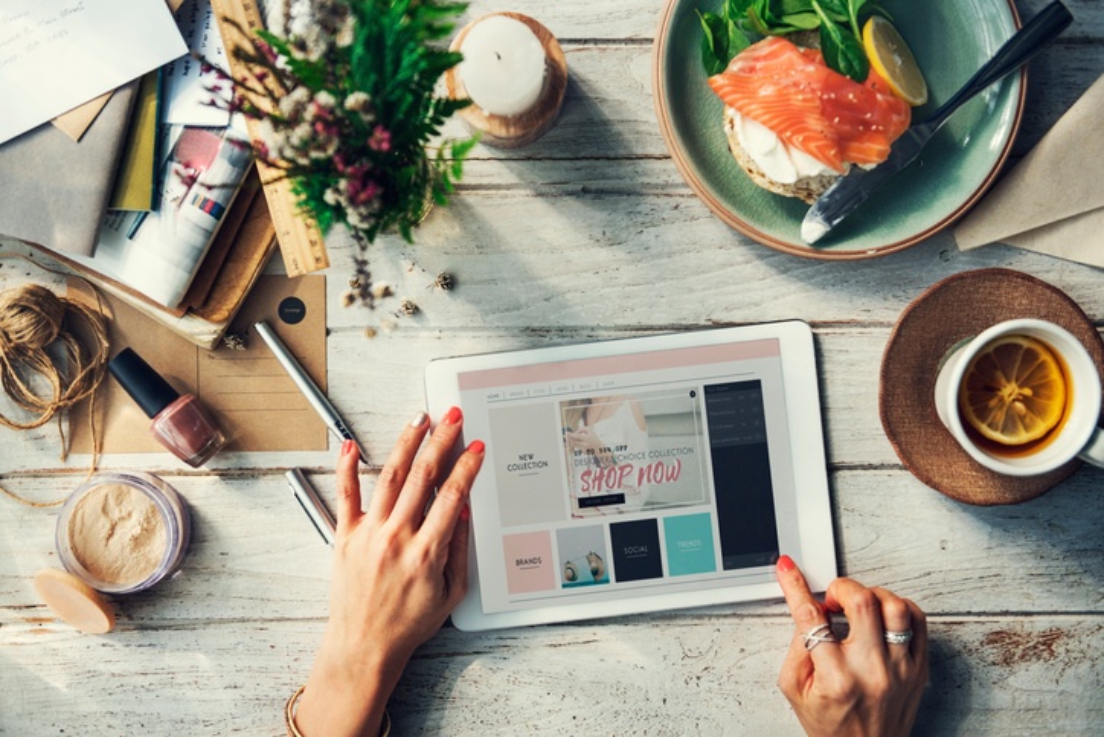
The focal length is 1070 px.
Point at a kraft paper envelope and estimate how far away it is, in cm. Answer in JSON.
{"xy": [218, 376], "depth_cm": 67.3}
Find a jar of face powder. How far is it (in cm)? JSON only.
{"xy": [122, 531], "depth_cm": 67.0}
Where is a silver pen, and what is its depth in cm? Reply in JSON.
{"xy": [308, 386], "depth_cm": 66.5}
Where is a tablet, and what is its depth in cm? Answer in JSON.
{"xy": [639, 472], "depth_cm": 67.0}
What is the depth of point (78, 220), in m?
0.619
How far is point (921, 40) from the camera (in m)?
0.633
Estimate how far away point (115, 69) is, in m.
0.624
